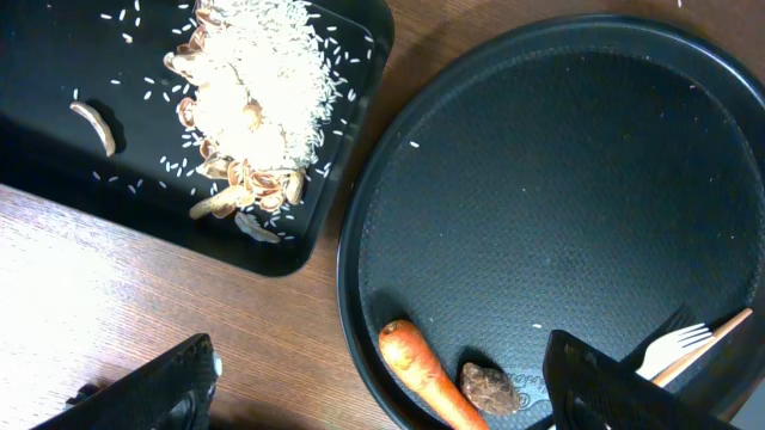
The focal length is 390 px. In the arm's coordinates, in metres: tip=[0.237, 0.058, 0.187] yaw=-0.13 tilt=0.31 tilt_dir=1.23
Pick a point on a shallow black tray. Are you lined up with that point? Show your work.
Shallow black tray: pixel (67, 53)
Where the gripper would land: (365, 221)
Gap right in the image: about -0.196 m
Gap up in the image: about 0.114 m
Image right, in the arm's axes = (cos(yaw), sin(yaw)) = (cos(-0.13), sin(-0.13)) = (0.992, -0.130)
Image up, in the arm's axes = (-sin(yaw), cos(yaw)) = (0.130, 0.992)
Move = gap right * image right + gap up * image up = -0.196 * (0.992, -0.130) + 0.114 * (0.130, 0.992) = (-0.180, 0.139) m
Goal = tip + move = (0.237, 0.058) + (-0.180, 0.139) = (0.057, 0.197) m
Length of the move = sqrt((-0.180)^2 + 0.139^2) = 0.227 m
Lined up (within 0.02 m)? 0.227 >= 0.02, so no
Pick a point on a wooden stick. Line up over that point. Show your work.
Wooden stick: pixel (681, 364)
Where the gripper would land: (365, 221)
Gap right in the image: about 0.264 m
Gap up in the image: about -0.124 m
Image right, in the arm's axes = (cos(yaw), sin(yaw)) = (cos(-0.13), sin(-0.13)) = (0.992, -0.130)
Image up, in the arm's axes = (-sin(yaw), cos(yaw)) = (0.130, 0.992)
Move = gap right * image right + gap up * image up = 0.264 * (0.992, -0.130) + (-0.124) * (0.130, 0.992) = (0.246, -0.157) m
Goal = tip + move = (0.237, 0.058) + (0.246, -0.157) = (0.483, -0.099) m
Length of the move = sqrt(0.246^2 + (-0.157)^2) = 0.292 m
Lined up before moving (within 0.02 m)? 0.292 >= 0.02, so no
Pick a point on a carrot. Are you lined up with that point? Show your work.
Carrot: pixel (410, 357)
Where the gripper would land: (365, 221)
Gap right in the image: about 0.031 m
Gap up in the image: about -0.094 m
Image right, in the arm's axes = (cos(yaw), sin(yaw)) = (cos(-0.13), sin(-0.13)) = (0.992, -0.130)
Image up, in the arm's axes = (-sin(yaw), cos(yaw)) = (0.130, 0.992)
Move = gap right * image right + gap up * image up = 0.031 * (0.992, -0.130) + (-0.094) * (0.130, 0.992) = (0.019, -0.097) m
Goal = tip + move = (0.237, 0.058) + (0.019, -0.097) = (0.256, -0.039) m
Length of the move = sqrt(0.019^2 + (-0.097)^2) = 0.099 m
Lined up (within 0.02 m)? 0.099 >= 0.02, so no
